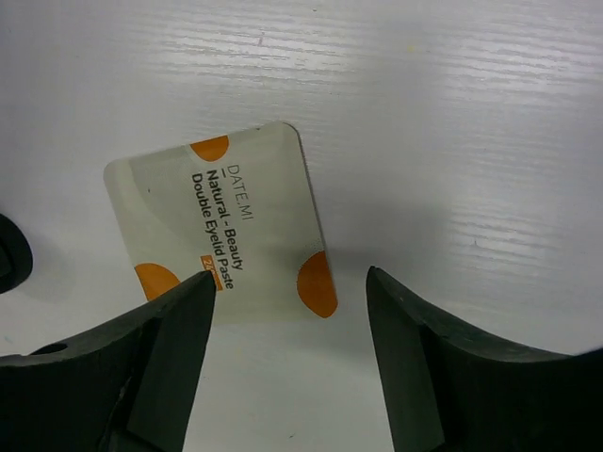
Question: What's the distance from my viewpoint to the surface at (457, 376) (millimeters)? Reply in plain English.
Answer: 63mm, roughly.

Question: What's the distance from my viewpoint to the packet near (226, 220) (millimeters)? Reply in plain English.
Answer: 186mm or so.

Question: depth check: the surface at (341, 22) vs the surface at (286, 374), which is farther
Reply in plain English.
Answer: My answer is the surface at (286, 374).

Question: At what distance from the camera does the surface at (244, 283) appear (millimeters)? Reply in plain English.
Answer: I'd say 196mm.

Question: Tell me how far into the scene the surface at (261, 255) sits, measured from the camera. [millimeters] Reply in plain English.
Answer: About 188mm.

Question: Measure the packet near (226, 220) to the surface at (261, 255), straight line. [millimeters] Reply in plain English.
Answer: Estimated: 25mm.

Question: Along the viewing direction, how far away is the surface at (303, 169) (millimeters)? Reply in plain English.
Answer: It's 168mm away.

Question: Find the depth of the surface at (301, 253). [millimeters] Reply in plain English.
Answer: It's 182mm away.

